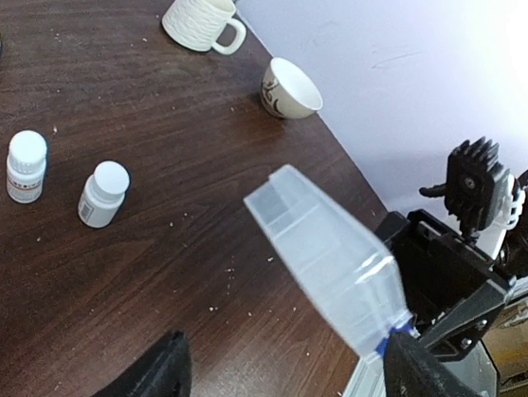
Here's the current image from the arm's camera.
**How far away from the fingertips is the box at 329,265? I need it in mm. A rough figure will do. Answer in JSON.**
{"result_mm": 33}

